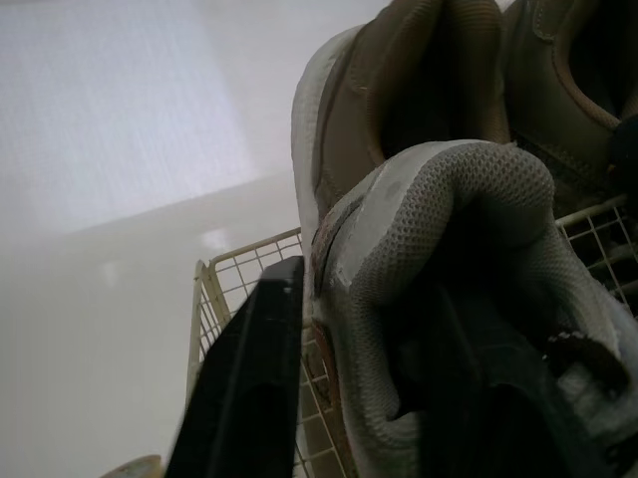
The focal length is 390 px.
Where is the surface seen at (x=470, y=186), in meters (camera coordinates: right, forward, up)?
(0.027, 0.070, 0.009)

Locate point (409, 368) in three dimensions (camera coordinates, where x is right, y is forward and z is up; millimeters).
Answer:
(17, 76, -26)

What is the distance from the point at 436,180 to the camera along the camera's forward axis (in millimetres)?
68

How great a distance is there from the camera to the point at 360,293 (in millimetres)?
75

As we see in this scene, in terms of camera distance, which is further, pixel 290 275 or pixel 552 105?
pixel 552 105

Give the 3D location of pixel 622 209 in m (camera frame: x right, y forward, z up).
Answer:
(0.119, 0.152, 0.011)

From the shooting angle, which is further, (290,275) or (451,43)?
(451,43)

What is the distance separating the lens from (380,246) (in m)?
0.070

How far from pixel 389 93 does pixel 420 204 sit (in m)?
0.078

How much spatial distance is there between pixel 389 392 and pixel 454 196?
0.129ft

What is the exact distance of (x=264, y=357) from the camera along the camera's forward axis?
64 millimetres

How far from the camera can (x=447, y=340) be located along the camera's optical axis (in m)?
0.065

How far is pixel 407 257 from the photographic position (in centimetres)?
7.0

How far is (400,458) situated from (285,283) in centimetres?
3.9

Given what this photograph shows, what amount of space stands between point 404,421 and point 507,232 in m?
0.042

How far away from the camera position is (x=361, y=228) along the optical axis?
0.255 ft

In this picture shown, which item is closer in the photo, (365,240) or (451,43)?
(365,240)

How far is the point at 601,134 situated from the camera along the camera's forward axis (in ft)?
0.491

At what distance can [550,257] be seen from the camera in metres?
0.077

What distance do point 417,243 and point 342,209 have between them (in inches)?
1.09

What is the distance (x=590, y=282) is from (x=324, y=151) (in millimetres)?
102
